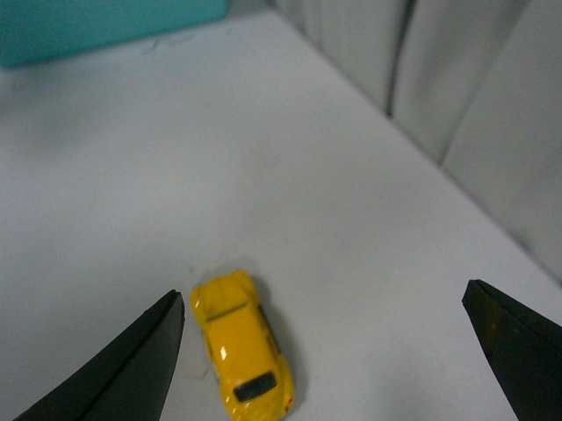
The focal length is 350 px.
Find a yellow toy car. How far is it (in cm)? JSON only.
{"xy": [250, 367], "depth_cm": 20.9}
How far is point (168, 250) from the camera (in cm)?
30.6
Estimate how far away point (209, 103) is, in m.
0.424
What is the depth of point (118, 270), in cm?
29.4
